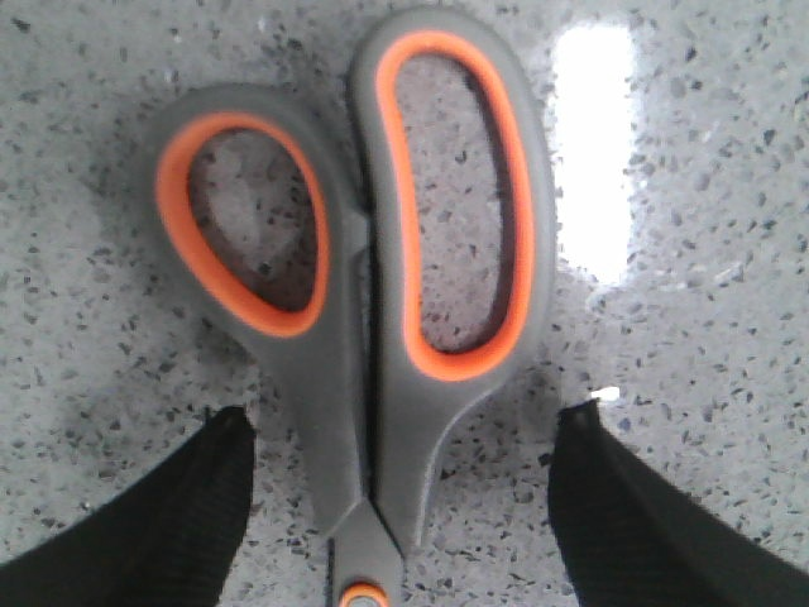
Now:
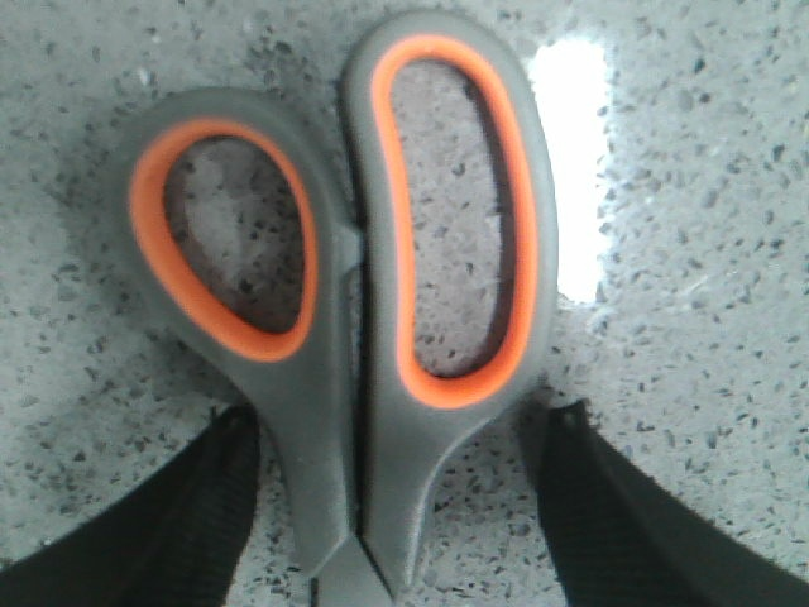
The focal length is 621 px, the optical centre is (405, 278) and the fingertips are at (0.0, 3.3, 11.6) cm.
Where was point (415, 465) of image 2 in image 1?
[422, 435]
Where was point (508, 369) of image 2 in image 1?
[509, 346]
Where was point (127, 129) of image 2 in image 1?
[152, 122]
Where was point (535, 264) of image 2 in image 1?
[532, 246]
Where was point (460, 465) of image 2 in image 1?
[466, 436]
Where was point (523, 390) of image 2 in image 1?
[524, 365]
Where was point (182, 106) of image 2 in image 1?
[202, 100]
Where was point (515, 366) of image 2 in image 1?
[515, 342]
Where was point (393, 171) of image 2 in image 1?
[398, 158]
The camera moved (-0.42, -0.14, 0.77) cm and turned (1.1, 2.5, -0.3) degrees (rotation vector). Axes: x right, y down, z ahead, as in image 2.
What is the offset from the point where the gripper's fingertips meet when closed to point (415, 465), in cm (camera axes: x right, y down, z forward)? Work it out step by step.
Same point in image 1: (422, 435)
Lens distortion: small
Without the rotation = (422, 435) rotated by (-1.1, -2.5, 0.3) degrees = (394, 448)
Shift in x = 394 - 415 = -21 px
Pixels from centre = 394 - 405 = -11 px
Depth = (focal length * move right - pixels from centre * move ahead) / shift = (621 * (-0.42) - (-11) * 0.77) / (-21) = (-260.82 - (-8.47)) / (-21) = -252.35 / (-21) = 12.0 cm
Right of the camera = (x - centre x) * depth / focal length = (415 - 405) * 12.0 / 621 = 0.2 cm
Down from the camera = (y - centre y) * depth / focal length = (465 - 278) * 12.0 / 621 = 3.6 cm
From the fingertips = (right, down, depth) - fingertips = (0.2, 3.6, 12.0) - (0.0, 3.3, 11.6) = (0.2, 0.3, 0.4) cm
Between the fingers? yes
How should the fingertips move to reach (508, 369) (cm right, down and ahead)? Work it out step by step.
Same point in image 1: (509, 346)
Lens distortion: small
Without the rotation = (509, 346) rotated by (-1.1, -2.5, 0.3) degrees = (481, 358)
Shift in x = 481 - 508 = -27 px
Pixels from centre = 481 - 405 = 76 px
Depth = (focal length * move right - pixels from centre * move ahead) / shift = (621 * (-0.42) - 76 * 0.77) / (-27) = (-260.82 - 58.52) / (-27) = -319.34 / (-27) = 11.8 cm
Right of the camera = (x - centre x) * depth / focal length = (508 - 405) * 11.8 / 621 = 2.0 cm
Down from the camera = (y - centre y) * depth / focal length = (369 - 278) * 11.8 / 621 = 1.7 cm
From the fingertips = (right, down, depth) - fingertips = (2.0, 1.7, 11.8) - (0.0, 3.3, 11.6) = (2.0, -1.6, 0.2) cm
Between the fingers? maybe
